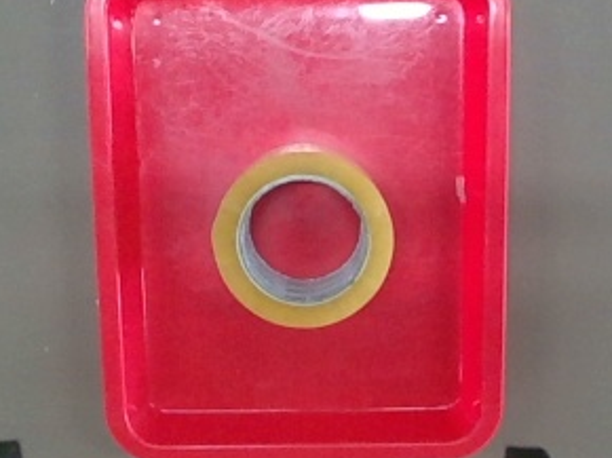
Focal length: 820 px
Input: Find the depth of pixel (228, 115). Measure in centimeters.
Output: 54.0cm
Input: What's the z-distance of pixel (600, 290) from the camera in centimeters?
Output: 55.9cm
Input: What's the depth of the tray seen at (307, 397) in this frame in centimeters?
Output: 58.0cm
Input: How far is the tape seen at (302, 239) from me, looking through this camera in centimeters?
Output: 55.7cm
